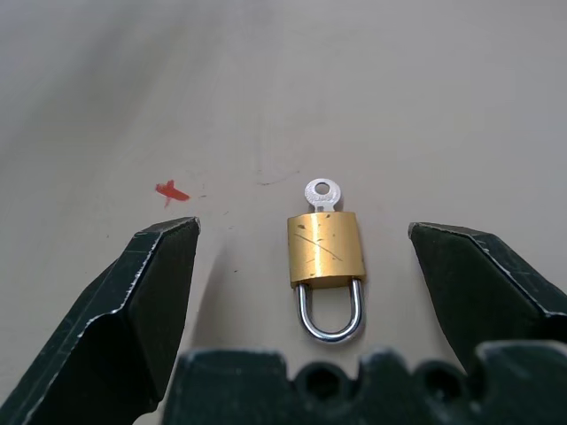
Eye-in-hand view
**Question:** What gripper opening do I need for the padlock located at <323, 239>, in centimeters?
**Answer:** 2.2 centimeters.

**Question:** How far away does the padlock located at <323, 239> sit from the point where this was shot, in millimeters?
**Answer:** 106 millimeters.

